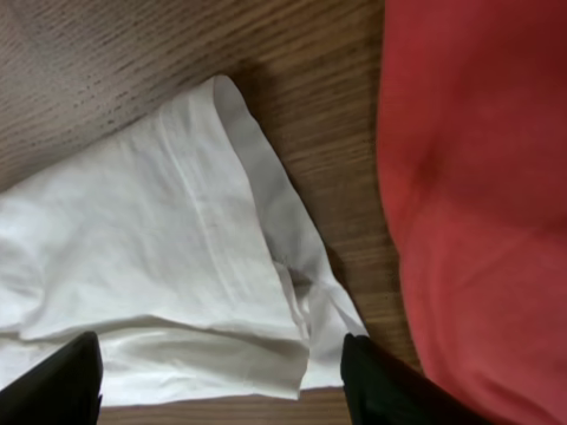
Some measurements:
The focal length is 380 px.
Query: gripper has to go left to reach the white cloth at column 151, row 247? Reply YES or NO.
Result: YES
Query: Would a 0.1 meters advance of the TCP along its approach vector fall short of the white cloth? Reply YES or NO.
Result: NO
